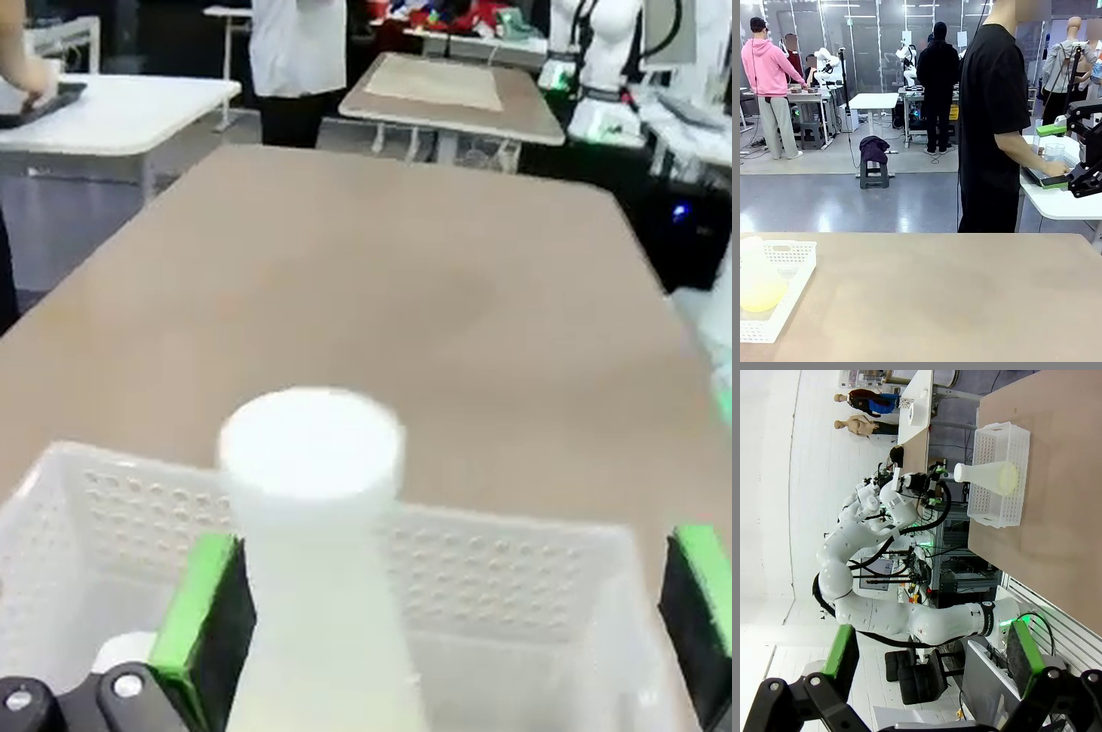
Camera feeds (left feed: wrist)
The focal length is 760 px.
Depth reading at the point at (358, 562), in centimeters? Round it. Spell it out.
Twenty-one centimetres.
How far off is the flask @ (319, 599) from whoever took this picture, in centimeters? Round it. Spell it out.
Twenty-one centimetres.
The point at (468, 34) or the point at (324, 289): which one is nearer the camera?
The point at (324, 289).
